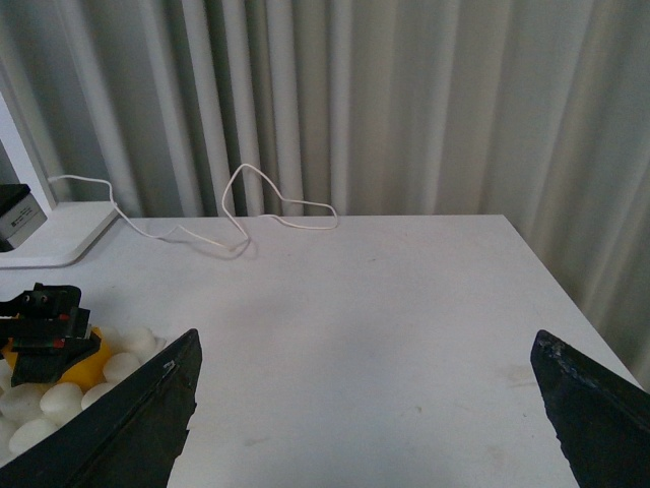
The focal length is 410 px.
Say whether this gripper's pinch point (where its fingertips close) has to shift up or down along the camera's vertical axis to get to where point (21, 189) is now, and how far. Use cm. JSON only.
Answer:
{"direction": "up", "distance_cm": 6.2}

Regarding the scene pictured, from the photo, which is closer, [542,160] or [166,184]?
[542,160]

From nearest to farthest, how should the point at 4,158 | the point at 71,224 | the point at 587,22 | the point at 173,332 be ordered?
the point at 173,332, the point at 587,22, the point at 71,224, the point at 4,158

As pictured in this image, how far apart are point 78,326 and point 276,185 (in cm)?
37.1

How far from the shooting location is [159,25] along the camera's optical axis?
490mm

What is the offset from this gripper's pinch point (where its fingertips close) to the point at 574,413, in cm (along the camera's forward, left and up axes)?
(-1.7, -4.4, -1.2)

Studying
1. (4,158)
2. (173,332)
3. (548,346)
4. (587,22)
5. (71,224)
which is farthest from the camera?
(4,158)

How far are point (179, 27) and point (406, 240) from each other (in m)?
0.397

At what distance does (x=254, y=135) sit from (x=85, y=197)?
29.8cm

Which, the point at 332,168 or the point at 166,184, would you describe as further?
the point at 166,184

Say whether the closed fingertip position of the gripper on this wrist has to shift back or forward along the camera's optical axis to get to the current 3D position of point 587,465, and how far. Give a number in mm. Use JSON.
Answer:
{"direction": "back", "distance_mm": 19}

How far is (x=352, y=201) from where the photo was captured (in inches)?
24.55

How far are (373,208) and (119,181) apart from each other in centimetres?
38.9

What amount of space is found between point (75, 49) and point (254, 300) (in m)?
0.395

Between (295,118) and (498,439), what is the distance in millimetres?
438

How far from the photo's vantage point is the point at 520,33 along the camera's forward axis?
0.518 m

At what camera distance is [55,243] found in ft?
1.660

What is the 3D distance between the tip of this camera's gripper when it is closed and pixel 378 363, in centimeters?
26.6

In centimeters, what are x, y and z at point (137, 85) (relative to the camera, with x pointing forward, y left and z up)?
(55.5, 26.0, 22.5)

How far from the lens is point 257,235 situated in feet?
1.800

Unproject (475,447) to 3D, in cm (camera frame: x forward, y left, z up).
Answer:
(28.3, -10.6, -14.0)

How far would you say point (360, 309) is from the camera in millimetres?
415

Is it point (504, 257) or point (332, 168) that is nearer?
point (504, 257)

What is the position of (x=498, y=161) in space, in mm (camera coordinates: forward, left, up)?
(612, -262, 133)

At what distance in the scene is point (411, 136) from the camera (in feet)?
1.934

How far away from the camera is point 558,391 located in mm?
88

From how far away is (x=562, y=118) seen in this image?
1.729 ft
